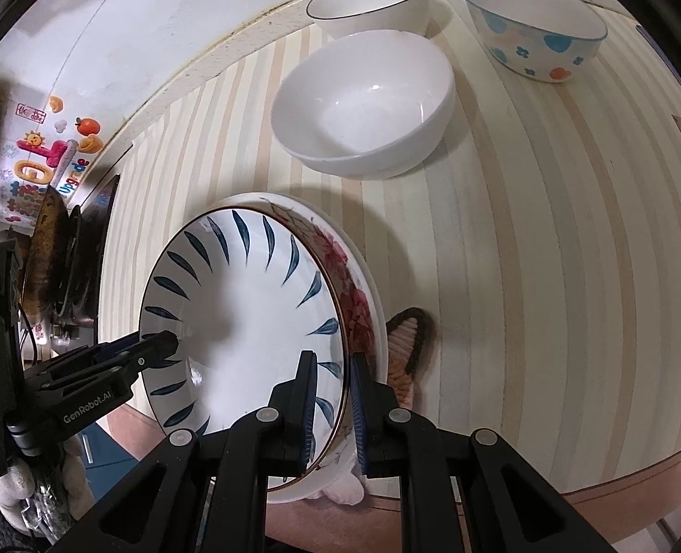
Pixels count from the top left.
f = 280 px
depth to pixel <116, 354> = 14.6 cm
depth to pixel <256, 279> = 16.5 cm
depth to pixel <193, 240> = 16.9 cm
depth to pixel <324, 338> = 14.3 cm
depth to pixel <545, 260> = 12.5 cm
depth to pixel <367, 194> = 17.4 cm
